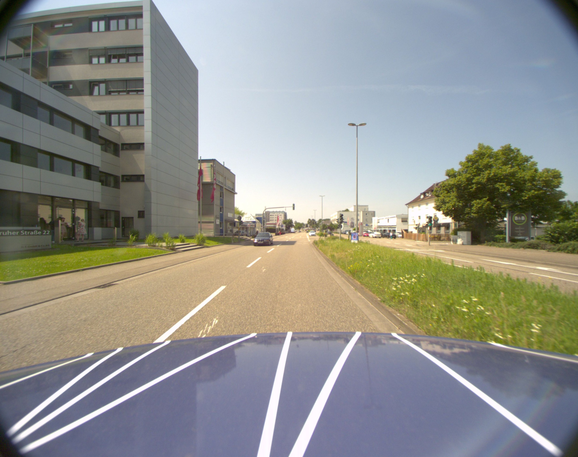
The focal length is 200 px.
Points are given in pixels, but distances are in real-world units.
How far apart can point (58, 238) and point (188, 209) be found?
1367 cm

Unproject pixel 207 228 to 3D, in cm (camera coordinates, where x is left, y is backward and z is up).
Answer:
(1450, -3556, 36)

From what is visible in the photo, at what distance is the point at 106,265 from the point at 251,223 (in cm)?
4969

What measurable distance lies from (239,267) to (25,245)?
10.5 metres

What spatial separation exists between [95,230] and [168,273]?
1520 cm

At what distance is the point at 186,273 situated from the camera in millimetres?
8088

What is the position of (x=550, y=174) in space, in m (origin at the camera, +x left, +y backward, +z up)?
(-21.10, -16.43, 4.56)

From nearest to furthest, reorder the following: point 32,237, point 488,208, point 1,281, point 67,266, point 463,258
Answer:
1. point 1,281
2. point 67,266
3. point 32,237
4. point 463,258
5. point 488,208

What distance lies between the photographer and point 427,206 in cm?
4905

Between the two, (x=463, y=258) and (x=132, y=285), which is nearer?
(x=132, y=285)

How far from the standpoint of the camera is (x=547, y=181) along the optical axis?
54.9ft

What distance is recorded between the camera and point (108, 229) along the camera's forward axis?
19.7 meters

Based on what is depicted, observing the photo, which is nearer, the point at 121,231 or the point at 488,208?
the point at 488,208

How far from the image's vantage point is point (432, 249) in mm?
18638

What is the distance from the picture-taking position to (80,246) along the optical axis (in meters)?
13.8

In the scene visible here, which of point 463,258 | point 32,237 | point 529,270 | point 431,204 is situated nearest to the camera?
point 529,270

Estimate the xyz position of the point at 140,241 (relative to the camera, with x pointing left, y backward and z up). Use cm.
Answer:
(1355, -1838, -100)

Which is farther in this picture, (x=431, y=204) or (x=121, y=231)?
(x=431, y=204)

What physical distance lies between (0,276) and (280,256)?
10827 mm

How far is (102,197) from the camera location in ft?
62.7

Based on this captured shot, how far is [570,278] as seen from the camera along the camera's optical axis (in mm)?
7624

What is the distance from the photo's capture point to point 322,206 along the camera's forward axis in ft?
169

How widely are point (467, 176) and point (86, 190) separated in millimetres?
34988
